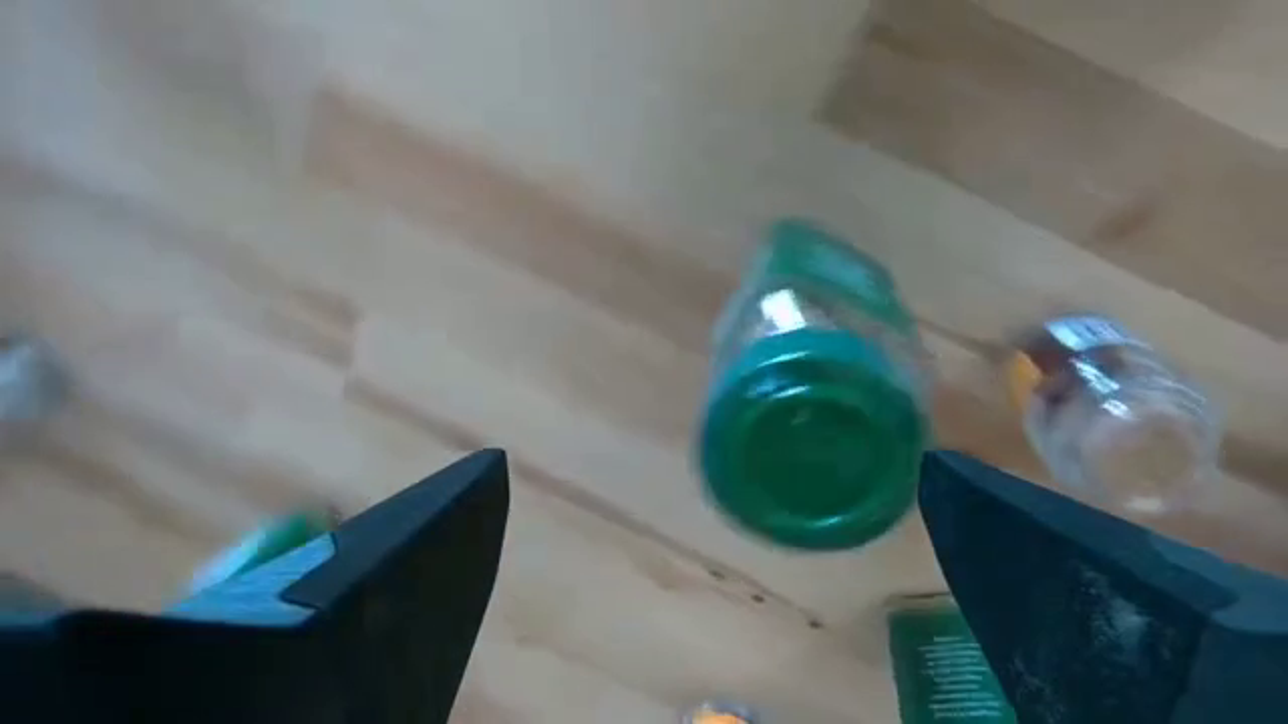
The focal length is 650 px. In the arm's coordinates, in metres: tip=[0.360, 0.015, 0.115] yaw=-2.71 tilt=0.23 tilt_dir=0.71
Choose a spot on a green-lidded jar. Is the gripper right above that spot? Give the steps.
Green-lidded jar: pixel (810, 447)
Spot straight below the gripper: (731, 428)
Offset right in the image: about 0.014 m
Offset up in the image: about -0.002 m
Image right, in the arm's axes = (cos(yaw), sin(yaw)) = (cos(-2.71), sin(-2.71)) = (-0.908, -0.418)
Image up, in the arm's axes = (-sin(yaw), cos(yaw)) = (0.418, -0.908)
Move = offset right * image right + offset up * image up = 0.014 * (-0.908, -0.418) + (-0.002) * (0.418, -0.908) = (-0.014, -0.004) m
Target = tip + move = (0.360, 0.015) + (-0.014, -0.004) = (0.346, 0.011) m
Distance to move = sqrt((-0.014)^2 + (-0.004)^2) = 0.015 m
Lined up (within 0.02 m)? 0.015 < 0.02, so yes
